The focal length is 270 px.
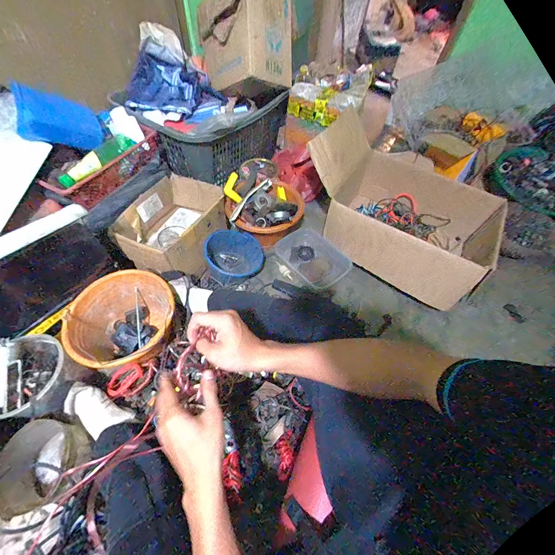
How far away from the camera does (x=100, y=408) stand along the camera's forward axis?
2.004 ft

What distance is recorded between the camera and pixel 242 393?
0.66 metres

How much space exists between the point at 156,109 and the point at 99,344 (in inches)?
29.87

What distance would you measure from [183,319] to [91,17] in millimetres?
928

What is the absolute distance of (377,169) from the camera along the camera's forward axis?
1.02 metres

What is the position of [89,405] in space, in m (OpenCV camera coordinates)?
(-0.429, 0.292, 0.613)

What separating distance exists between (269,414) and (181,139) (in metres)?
0.82

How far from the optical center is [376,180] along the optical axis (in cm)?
106.2

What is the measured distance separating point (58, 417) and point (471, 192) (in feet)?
4.35

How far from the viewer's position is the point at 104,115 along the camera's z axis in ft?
2.79

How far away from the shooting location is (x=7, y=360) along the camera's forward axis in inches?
22.52

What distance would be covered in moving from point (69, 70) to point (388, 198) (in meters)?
1.14

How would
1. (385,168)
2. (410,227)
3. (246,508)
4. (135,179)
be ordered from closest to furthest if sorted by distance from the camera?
(246,508), (135,179), (410,227), (385,168)

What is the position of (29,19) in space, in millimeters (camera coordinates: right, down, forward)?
(-640, -667, 695)

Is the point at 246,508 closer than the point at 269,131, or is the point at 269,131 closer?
the point at 246,508

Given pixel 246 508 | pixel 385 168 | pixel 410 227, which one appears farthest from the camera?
pixel 385 168

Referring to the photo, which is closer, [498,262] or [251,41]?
[251,41]

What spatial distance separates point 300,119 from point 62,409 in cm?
114.4

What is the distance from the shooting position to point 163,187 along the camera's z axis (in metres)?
0.86

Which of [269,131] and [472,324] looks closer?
[472,324]

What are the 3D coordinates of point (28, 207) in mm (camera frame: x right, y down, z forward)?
(-623, -175, 674)

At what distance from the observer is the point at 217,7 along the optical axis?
834 mm

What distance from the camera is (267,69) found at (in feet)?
2.93
